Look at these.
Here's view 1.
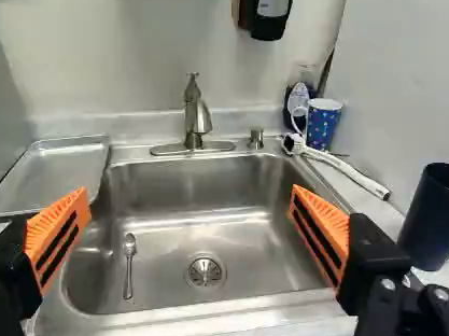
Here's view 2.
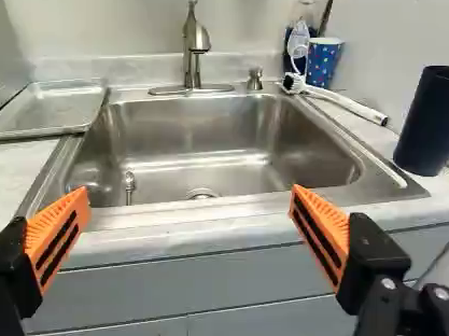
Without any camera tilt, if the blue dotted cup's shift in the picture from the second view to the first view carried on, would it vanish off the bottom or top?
bottom
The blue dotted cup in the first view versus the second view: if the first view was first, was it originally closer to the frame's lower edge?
yes
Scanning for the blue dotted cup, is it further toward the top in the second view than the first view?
yes
